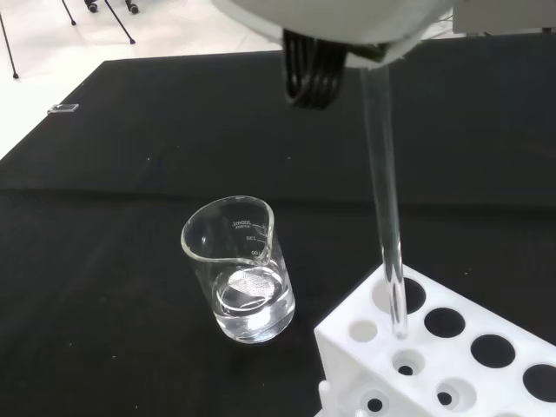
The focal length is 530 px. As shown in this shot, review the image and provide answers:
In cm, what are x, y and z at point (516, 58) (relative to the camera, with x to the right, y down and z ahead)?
(28.9, -18.5, 65.6)

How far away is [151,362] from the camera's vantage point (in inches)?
16.54

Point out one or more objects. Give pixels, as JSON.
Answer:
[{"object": "upright glass rod", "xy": [385, 208]}]

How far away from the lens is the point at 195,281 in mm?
477

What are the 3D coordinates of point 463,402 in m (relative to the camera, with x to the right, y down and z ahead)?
(0.091, 0.096, 0.267)

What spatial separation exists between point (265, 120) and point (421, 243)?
0.287m

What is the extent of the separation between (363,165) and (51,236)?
0.339m

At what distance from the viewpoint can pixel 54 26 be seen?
133.61 inches

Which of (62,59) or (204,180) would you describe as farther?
(62,59)

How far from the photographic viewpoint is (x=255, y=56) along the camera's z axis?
2.649ft

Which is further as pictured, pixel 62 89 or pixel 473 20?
pixel 62 89

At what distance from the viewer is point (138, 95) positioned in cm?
78.6

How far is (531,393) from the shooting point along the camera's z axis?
0.266m

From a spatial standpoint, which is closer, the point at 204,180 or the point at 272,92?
the point at 204,180

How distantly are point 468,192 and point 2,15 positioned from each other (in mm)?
4203

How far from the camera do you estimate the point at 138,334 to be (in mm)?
444

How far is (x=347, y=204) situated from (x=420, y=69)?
266mm

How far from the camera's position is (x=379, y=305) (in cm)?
30.8
